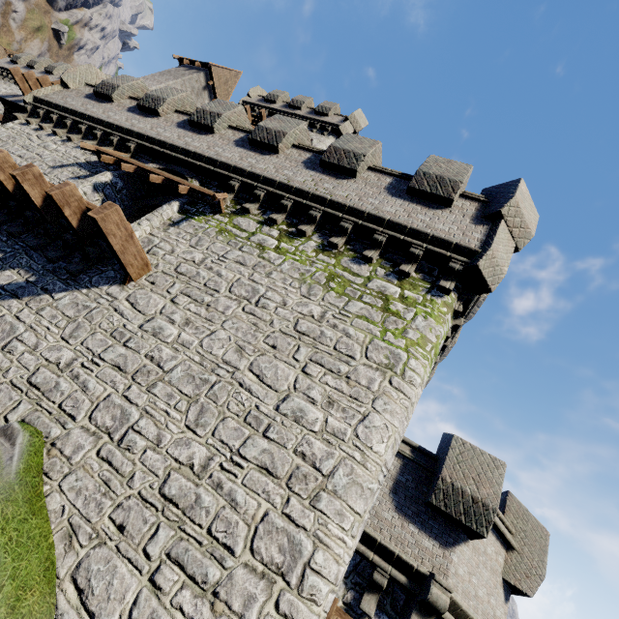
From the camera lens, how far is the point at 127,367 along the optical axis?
6.00 meters

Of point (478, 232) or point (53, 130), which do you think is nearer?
point (478, 232)

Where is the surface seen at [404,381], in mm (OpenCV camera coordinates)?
(1836, 1389, 5965)

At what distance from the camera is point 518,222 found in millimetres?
8383

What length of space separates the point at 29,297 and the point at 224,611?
7.45 meters

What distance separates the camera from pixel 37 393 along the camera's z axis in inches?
222

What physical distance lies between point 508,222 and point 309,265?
5441 mm

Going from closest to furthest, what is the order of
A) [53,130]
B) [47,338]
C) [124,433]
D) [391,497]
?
[124,433]
[47,338]
[391,497]
[53,130]

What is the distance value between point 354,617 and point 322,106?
96.0 feet

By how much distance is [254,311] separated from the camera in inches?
272

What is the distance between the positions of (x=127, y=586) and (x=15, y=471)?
2273 mm

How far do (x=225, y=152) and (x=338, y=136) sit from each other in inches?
633

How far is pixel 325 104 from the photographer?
24984 millimetres

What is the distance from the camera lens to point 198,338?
21.1 ft

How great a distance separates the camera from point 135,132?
461 inches

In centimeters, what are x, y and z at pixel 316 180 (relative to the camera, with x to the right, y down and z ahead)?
(23, -403, 966)

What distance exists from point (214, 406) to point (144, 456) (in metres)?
1.27

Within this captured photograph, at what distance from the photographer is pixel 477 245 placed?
7742 millimetres

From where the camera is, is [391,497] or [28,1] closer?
[391,497]

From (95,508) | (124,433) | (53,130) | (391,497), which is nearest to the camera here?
(95,508)

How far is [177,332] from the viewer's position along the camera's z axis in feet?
21.4

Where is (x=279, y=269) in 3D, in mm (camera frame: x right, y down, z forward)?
(-767, -1010, 7789)

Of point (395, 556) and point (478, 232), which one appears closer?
point (395, 556)
